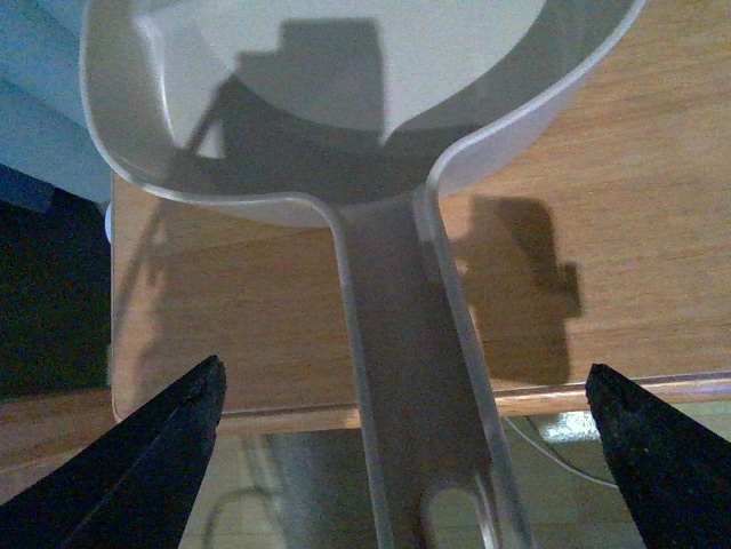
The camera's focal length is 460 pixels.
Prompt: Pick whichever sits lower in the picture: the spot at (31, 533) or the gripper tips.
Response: The spot at (31, 533)

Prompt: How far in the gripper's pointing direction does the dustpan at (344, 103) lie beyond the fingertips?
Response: 0.143m

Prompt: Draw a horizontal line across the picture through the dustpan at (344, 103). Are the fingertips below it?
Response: Yes

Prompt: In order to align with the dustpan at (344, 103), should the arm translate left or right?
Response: Left

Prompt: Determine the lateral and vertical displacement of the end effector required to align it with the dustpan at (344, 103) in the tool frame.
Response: Left 0.018m and up 0.035m

